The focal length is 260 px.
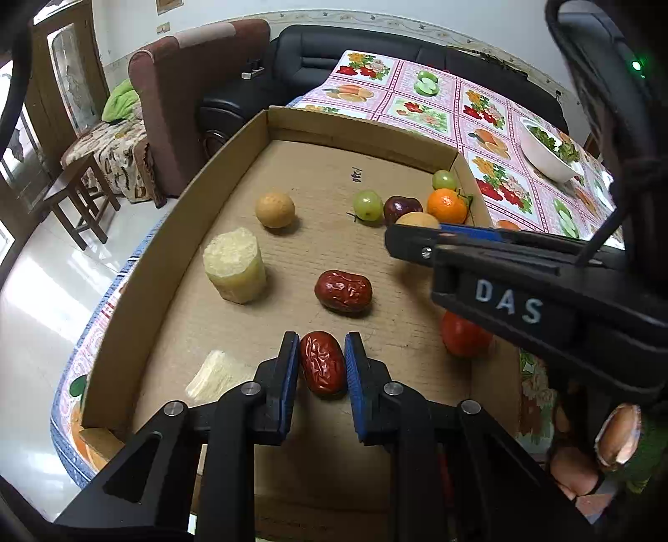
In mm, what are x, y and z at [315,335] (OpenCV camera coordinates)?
(-3, 30, 119)

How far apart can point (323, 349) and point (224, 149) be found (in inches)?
6.52

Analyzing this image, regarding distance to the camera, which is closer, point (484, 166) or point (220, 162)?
point (220, 162)

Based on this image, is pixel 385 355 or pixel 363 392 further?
pixel 385 355

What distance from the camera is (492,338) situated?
0.408ft

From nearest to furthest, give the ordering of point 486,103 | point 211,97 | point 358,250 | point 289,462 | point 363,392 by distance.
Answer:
point 363,392, point 289,462, point 358,250, point 486,103, point 211,97

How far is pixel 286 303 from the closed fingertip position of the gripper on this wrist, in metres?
0.031

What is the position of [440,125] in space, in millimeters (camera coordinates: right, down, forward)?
(182, -227, 317)

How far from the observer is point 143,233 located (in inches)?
47.19

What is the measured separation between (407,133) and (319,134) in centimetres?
9.0

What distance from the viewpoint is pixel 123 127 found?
1201 millimetres

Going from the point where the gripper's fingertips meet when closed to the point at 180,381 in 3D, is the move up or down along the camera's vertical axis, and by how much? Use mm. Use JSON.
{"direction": "down", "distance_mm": 25}

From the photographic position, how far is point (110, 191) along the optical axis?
1.206 metres

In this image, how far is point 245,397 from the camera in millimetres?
73

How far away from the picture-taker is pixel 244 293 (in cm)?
13.6

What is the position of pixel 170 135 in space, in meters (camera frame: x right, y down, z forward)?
(-0.713, -0.650, 0.933)

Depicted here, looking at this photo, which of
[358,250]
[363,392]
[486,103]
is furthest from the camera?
[486,103]

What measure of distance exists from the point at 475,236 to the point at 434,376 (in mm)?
80

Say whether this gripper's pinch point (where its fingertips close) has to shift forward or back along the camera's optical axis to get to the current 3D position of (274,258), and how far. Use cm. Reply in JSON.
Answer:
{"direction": "forward", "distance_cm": 3.3}

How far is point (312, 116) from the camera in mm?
222

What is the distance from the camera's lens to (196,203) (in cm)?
15.7

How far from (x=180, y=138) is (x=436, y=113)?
3.837 ft

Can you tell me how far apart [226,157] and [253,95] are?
1153 mm

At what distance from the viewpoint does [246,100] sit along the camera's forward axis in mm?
961

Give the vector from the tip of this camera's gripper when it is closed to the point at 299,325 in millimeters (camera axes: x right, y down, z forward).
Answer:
(-12, -6, 9)

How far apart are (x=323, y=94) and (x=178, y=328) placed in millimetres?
380

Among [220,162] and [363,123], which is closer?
[220,162]
